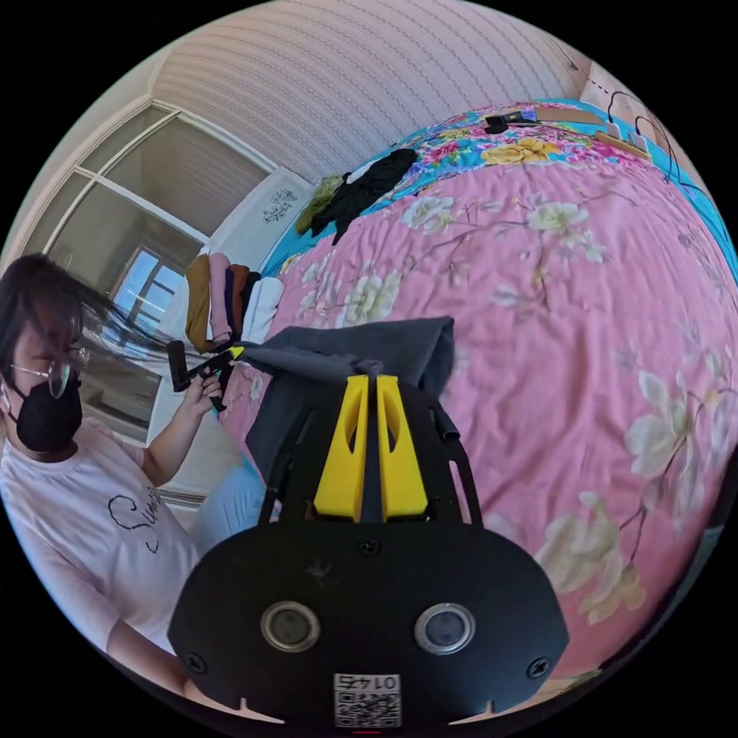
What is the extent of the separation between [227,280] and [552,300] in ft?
2.51

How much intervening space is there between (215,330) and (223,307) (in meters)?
0.07

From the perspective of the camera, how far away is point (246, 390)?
587mm

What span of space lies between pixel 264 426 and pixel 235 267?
52.6cm

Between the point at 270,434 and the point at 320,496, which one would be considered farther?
the point at 270,434

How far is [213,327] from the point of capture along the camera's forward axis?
20.34 inches

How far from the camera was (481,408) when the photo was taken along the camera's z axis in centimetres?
17.5

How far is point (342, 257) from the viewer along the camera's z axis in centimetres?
46.9

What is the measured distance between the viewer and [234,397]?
644 mm

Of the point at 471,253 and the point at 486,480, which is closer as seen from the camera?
the point at 486,480

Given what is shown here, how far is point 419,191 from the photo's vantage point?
0.42m

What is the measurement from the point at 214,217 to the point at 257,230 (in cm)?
33.8

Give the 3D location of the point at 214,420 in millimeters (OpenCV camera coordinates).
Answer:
(-1065, 298, 1221)

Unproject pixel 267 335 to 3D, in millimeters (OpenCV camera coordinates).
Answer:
(-330, -132, 633)

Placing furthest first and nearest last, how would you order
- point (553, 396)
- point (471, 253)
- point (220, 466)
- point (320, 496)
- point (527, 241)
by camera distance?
point (220, 466)
point (471, 253)
point (527, 241)
point (553, 396)
point (320, 496)

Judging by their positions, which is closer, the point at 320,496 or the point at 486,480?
the point at 320,496

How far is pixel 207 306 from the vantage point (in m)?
0.49

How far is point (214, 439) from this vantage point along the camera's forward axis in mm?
1223

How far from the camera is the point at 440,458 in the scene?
0.235 feet

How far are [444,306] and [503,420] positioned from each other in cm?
15.1

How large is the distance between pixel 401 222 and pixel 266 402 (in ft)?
1.56

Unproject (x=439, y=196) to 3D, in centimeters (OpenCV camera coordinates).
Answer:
(13.5, -35.3, 32.1)

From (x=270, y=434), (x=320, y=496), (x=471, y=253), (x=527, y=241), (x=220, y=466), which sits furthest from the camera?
(x=220, y=466)
